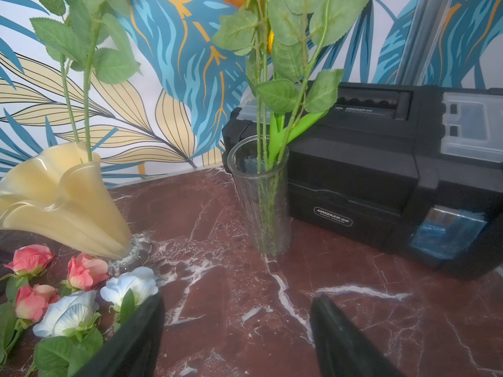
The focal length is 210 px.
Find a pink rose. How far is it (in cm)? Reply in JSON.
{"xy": [34, 299], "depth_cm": 37.9}
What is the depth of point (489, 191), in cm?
21.2
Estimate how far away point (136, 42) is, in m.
0.425
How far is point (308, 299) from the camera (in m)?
0.335
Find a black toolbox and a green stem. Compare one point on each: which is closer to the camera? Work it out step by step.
Black toolbox: at (417, 173), depth ≈ 24.0 cm
Green stem: at (63, 69), depth ≈ 31.4 cm
Comparison: 24.0 < 31.4
Closer: black toolbox
